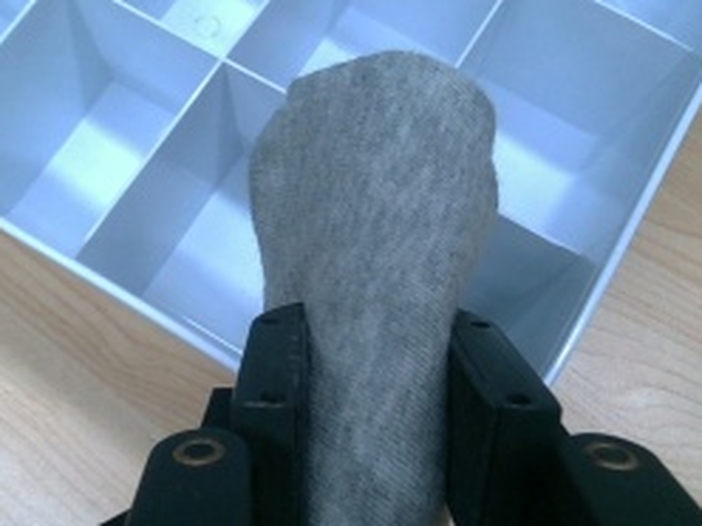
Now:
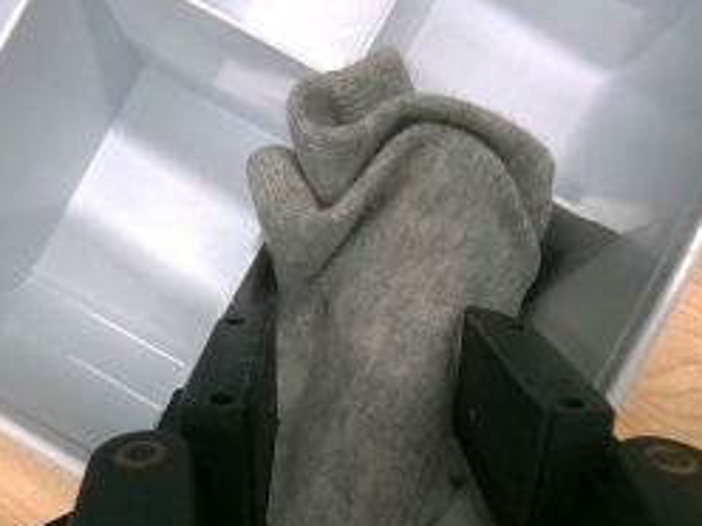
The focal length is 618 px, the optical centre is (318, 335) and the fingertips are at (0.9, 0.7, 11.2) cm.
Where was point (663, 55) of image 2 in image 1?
[607, 159]
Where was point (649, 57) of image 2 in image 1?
[598, 165]
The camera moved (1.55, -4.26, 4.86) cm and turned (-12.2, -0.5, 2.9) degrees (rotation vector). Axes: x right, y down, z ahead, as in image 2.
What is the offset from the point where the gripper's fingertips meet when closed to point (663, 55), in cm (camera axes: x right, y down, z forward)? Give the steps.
Same point in image 1: (607, 159)
Lens distortion: small
Without the rotation = (607, 159) rotated by (12.2, 0.5, -2.9) degrees = (627, -13)
Disparity in y = -13 − 55 = -68 px
Pixels from centre = -13 − 335 = -348 px
Depth = (focal length × move down − pixels from centre × move ahead) ÷ disparity = (618 × (-4.26) − (-348) × 4.86) ÷ (-68) = (-2632.68 − (-1691.28)) ÷ (-68) = -941.4 ÷ (-68) = 13.8 cm
Right of the camera ≈ 7.8 cm
Down from the camera ≈ -6.4 cm
Offset = (right, down, depth) − fingertips = (7.8, -6.4, 13.8) − (0.9, 0.7, 11.2) = (6.9, -7.1, 2.6) cm
Between the fingers? no
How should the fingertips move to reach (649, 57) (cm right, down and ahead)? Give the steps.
Same point in image 1: (598, 165)
Lens distortion: small
Without the rotation = (598, 165) rotated by (12.2, 0.5, -2.9) degrees = (617, -5)
Disparity in y = -5 − 57 = -62 px
Pixels from centre = -5 − 335 = -340 px
Depth = (focal length × move down − pixels from centre × move ahead) ÷ disparity = (618 × (-4.26) − (-340) × 4.86) ÷ (-62) = (-2632.68 − (-1652.4)) ÷ (-62) = -980.28 ÷ (-62) = 15.8 cm
Right of the camera ≈ 8.6 cm
Down from the camera ≈ -7.2 cm
Offset = (right, down, depth) − fingertips = (8.6, -7.2, 15.8) − (0.9, 0.7, 11.2) = (7.7, -7.9, 4.6) cm
Between the fingers? no
